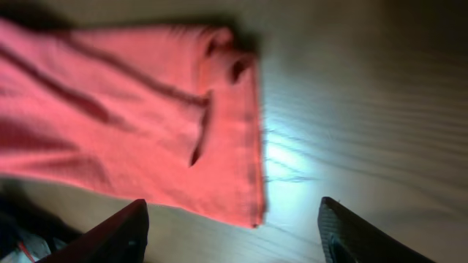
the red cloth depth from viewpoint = 197 mm
